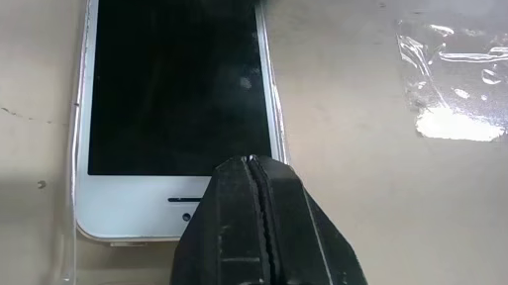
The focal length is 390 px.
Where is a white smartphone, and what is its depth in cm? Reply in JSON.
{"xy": [186, 123], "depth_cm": 11.2}
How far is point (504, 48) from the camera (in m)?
0.158
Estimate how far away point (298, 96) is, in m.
0.129
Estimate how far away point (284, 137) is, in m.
0.120
